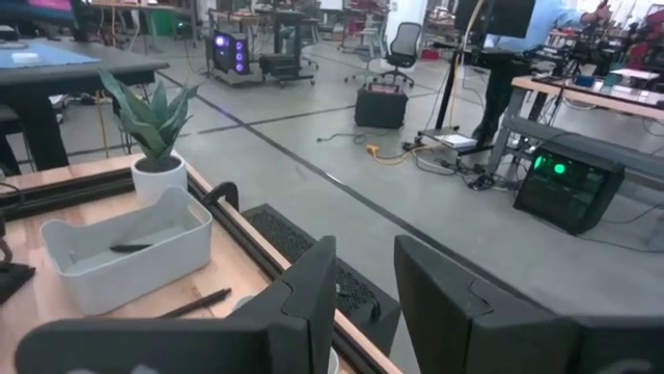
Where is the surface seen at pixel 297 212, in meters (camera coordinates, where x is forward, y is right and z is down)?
(2.204, -0.232, 0.153)

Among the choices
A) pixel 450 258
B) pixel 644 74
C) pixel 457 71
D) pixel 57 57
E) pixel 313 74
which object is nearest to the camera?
pixel 57 57

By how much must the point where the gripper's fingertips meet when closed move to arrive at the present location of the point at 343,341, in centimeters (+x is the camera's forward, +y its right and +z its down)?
(31.1, 0.3, 17.2)

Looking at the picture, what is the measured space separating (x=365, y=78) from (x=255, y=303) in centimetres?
583.9

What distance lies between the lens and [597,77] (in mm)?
2404

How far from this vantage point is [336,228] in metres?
2.09

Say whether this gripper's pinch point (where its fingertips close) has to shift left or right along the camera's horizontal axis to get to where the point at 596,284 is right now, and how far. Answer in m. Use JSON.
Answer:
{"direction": "right", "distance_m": 1.444}

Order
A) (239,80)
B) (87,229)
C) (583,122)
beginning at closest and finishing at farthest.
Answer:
(87,229)
(583,122)
(239,80)

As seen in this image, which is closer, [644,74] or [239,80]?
[644,74]

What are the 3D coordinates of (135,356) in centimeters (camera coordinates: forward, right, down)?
(3.7, -2.2, 1.9)

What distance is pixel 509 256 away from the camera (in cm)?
199.6

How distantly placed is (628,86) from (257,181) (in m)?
2.66

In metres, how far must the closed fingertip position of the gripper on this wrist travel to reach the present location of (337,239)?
1.91

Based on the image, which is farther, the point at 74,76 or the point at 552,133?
the point at 552,133

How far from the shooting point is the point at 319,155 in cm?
299.6

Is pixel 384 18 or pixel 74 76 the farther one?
pixel 384 18

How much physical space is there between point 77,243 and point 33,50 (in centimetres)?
93.9

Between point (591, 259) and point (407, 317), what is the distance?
252.7cm

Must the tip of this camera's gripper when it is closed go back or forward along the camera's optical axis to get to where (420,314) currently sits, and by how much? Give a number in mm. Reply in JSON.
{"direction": "back", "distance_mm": 27}

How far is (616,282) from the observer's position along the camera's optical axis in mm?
1879

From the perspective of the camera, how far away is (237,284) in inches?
19.81

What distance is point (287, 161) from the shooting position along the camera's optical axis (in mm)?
2839

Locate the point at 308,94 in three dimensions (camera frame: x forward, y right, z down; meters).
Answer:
(4.699, -0.337, -1.318)

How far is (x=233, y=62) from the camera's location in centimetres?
461.4

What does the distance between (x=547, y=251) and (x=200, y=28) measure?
5705 mm

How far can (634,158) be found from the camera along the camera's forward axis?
2.03 metres

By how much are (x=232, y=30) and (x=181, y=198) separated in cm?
518.2
